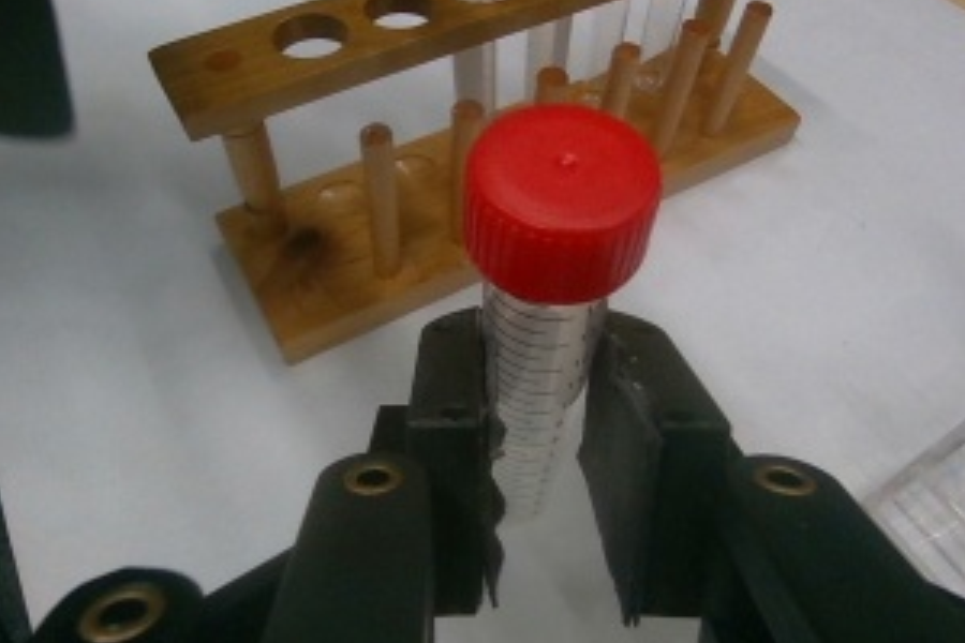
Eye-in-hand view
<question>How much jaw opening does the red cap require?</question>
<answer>roughly 1.5 cm</answer>
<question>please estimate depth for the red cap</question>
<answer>5.9 cm or so.</answer>
